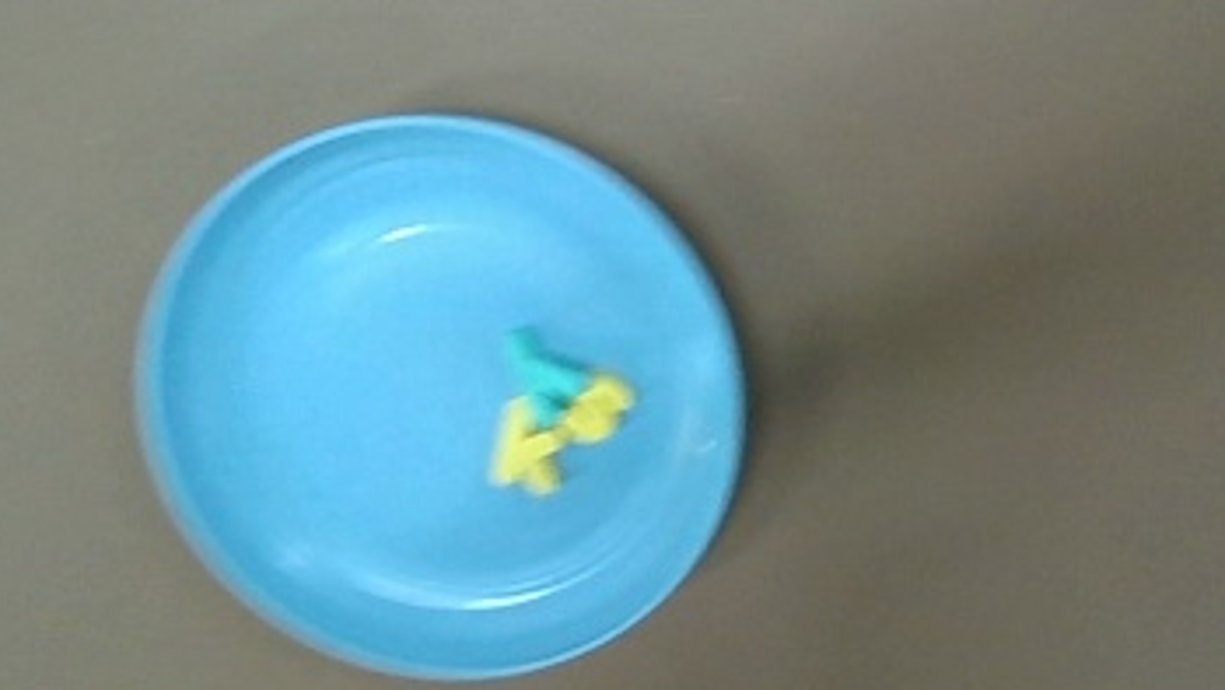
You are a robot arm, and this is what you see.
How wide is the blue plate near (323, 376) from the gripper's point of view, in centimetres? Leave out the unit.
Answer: 20.0
